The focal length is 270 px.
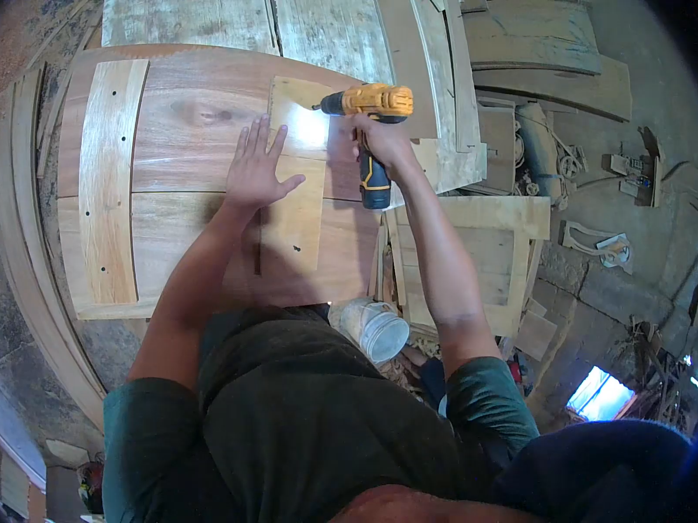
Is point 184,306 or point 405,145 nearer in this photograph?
point 184,306

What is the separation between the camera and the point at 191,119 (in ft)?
1.19

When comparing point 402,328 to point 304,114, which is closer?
point 304,114

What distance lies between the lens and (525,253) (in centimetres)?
132.0

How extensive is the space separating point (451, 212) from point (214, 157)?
1316 mm

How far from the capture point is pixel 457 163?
804 mm

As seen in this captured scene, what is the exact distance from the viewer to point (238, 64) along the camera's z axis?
37.0 centimetres

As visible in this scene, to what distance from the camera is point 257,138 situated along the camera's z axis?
0.43 m

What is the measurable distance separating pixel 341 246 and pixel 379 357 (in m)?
1.38

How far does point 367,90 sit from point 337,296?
0.50m

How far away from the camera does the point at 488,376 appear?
0.898 feet

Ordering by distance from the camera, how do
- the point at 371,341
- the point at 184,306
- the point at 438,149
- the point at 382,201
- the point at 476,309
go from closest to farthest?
the point at 184,306, the point at 476,309, the point at 382,201, the point at 438,149, the point at 371,341

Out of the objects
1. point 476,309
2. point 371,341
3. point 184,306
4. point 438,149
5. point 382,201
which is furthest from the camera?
point 371,341

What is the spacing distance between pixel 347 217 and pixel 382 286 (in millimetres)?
1308

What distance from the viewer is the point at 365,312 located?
1.72 meters

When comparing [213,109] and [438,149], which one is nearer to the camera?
[213,109]

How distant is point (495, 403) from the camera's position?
0.803ft

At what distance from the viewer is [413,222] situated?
0.38 metres

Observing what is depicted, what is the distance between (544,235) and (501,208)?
1.011 feet

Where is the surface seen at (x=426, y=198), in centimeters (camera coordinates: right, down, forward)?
(11.0, -8.9, 36.2)

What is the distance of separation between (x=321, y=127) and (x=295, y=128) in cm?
5.9

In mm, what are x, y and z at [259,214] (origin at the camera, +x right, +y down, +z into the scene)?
(-172, -91, 494)

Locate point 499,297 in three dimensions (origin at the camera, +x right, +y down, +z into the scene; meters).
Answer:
(0.984, 0.234, 1.539)
